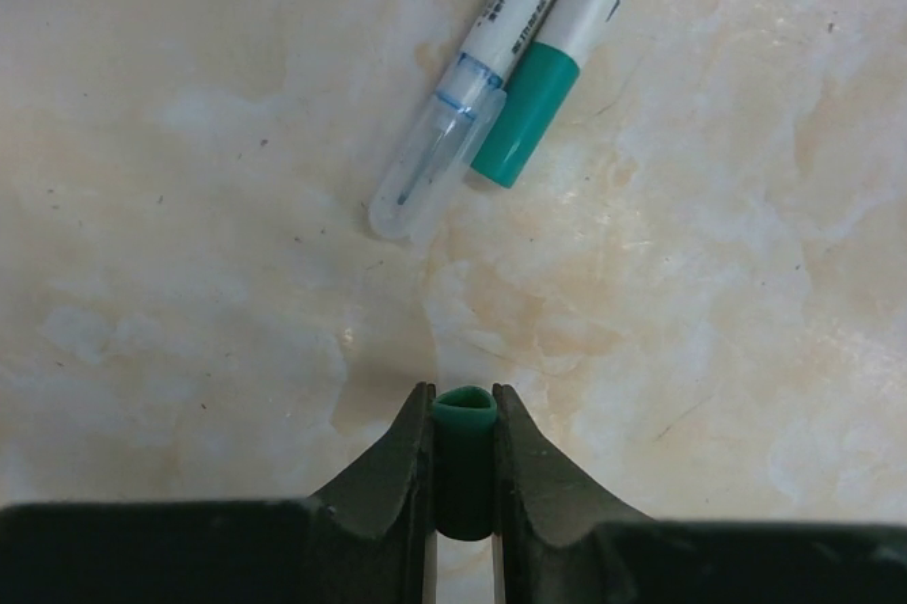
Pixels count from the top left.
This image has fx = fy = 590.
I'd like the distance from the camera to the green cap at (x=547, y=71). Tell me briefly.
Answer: It's roughly 4.9in from the lens.
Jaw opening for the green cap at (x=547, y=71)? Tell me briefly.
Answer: I'd say 0.4in.
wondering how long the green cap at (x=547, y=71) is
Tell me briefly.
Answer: Best guess, 1.2in.
